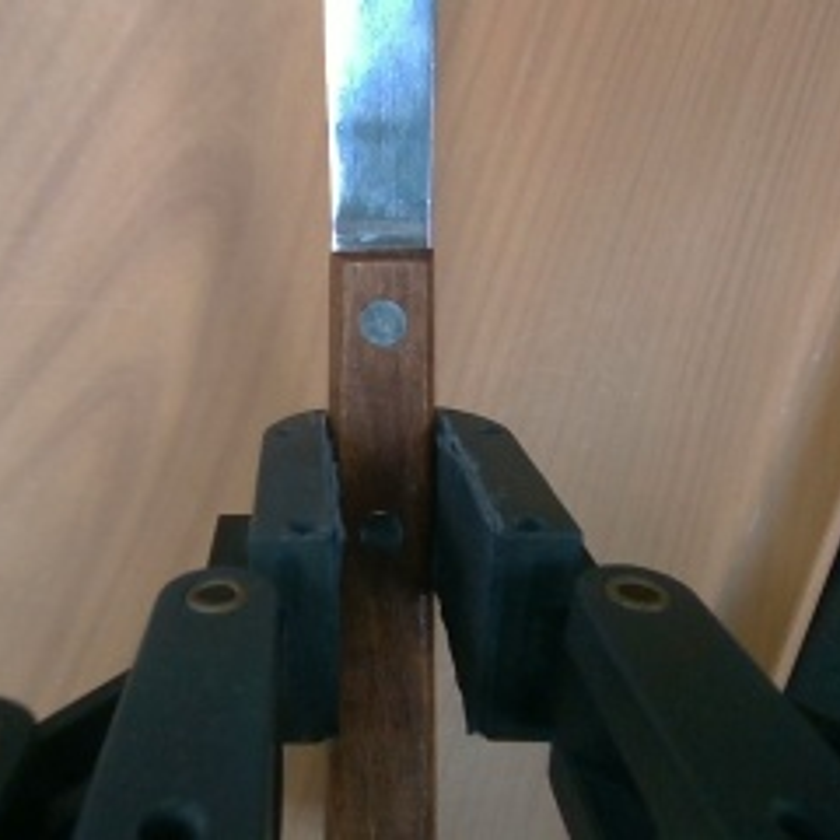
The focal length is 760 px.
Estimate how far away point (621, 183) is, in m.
0.14
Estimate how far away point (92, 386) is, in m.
0.13
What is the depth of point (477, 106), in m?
0.14
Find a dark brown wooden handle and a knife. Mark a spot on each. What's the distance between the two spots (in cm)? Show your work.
Dark brown wooden handle: pixel (383, 761), depth ~ 8.8 cm
Knife: pixel (397, 383), depth ~ 9.0 cm
Difference in the image plane ~ 4.4 cm
Depth difference = 9.0 - 8.8 = 0.2 cm
Straight-line distance = sqrt(difference in the image plane**2 + depth difference**2) = sqrt(4.4**2 + 0.2**2) = 4.4 cm
